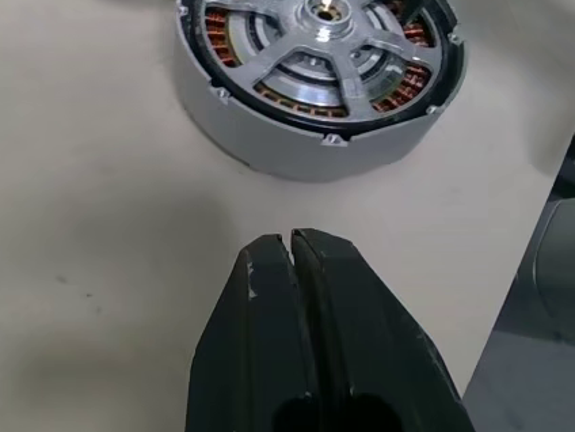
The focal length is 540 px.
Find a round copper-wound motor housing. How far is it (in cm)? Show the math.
Position in the image: (304, 76)
Edges: (181, 52), (464, 57)
Span in pixels = sqrt((464 - 181)^2 + (57 - 52)^2) = 283 px
Actual span: about 8.9 cm
Depth = focal length * actual span / span in pixels = 540 * 8.9 / 283 = 17.0 cm
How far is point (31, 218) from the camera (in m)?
0.15
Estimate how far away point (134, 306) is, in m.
0.14
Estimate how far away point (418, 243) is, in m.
0.16
